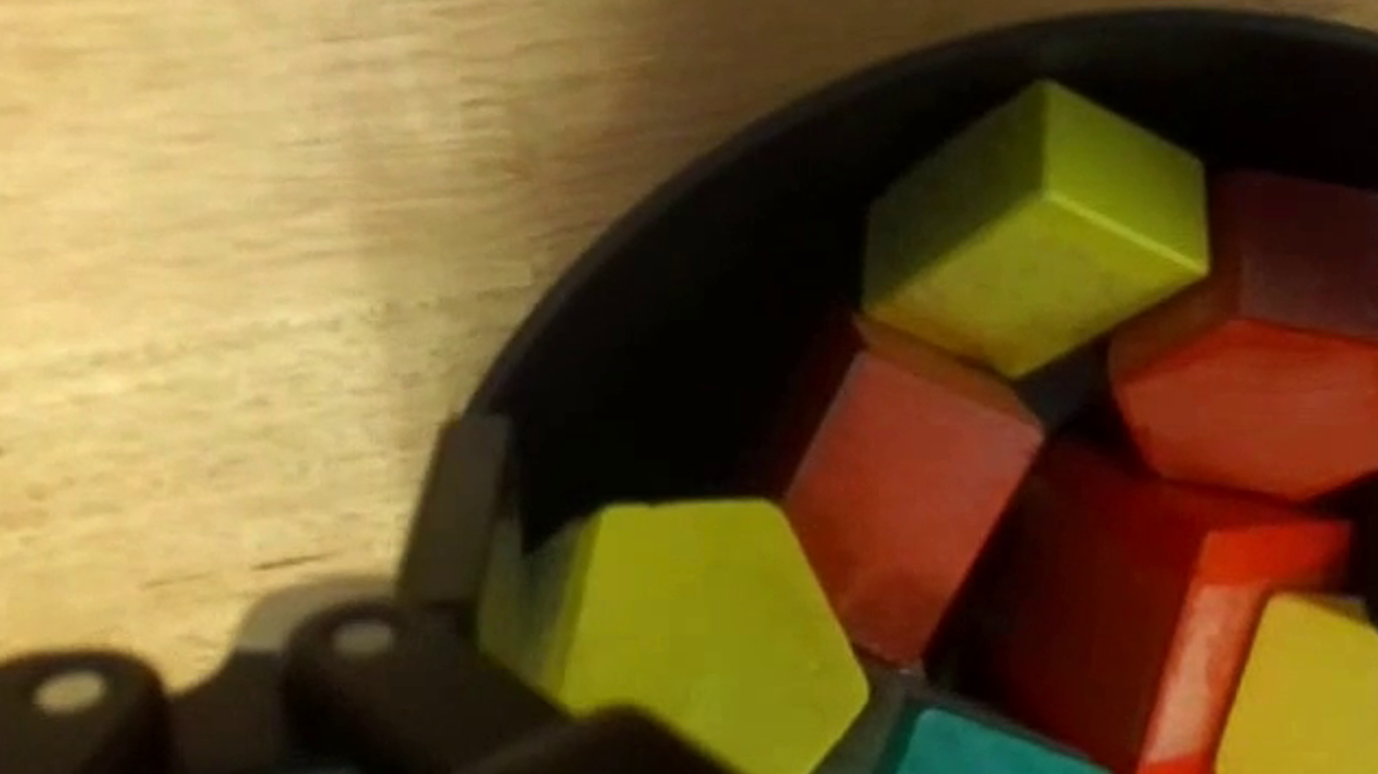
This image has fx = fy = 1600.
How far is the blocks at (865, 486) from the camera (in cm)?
21.1
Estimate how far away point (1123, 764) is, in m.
0.20
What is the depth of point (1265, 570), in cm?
20.0
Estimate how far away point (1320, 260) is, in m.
0.19
